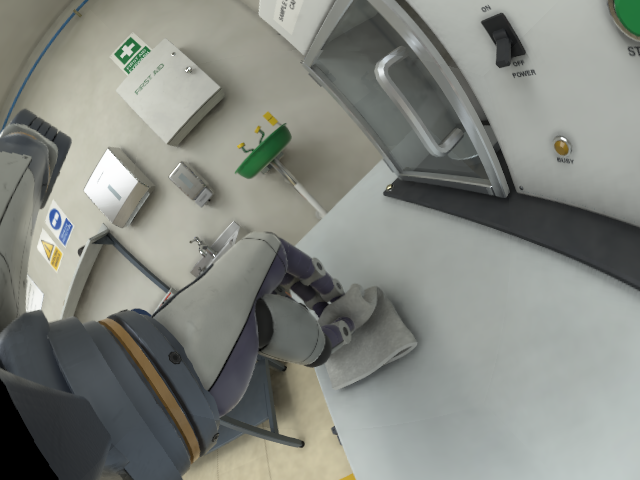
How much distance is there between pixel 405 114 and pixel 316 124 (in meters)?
1.158

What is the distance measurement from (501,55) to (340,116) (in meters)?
1.264

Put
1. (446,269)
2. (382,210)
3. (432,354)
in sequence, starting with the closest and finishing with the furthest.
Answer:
(432,354) → (446,269) → (382,210)

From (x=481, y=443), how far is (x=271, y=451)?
154.0cm

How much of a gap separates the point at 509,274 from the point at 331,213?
365mm

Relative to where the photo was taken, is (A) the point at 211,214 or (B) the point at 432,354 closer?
(B) the point at 432,354

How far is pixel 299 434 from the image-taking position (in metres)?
1.036

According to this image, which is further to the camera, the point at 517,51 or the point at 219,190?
the point at 219,190

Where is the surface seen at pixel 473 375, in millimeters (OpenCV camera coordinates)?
(95, 84, 113)

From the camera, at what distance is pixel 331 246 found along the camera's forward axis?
0.377m

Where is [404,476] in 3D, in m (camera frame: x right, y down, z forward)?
(0.051, 0.143, 0.090)

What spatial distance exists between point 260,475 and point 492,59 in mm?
1772

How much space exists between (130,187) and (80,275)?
0.657 meters

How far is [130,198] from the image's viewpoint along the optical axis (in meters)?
0.928

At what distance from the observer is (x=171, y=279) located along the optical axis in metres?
1.213

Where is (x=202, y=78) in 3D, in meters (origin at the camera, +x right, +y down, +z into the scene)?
(-0.535, -0.736, 0.841)

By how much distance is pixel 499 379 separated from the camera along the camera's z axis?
98mm

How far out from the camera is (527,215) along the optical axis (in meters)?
0.144

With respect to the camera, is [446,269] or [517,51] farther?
[446,269]

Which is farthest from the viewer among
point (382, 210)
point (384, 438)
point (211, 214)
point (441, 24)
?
point (211, 214)

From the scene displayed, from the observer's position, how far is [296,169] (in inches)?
48.29

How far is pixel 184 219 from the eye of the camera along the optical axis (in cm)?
114.7

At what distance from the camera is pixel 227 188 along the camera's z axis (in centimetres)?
116.4
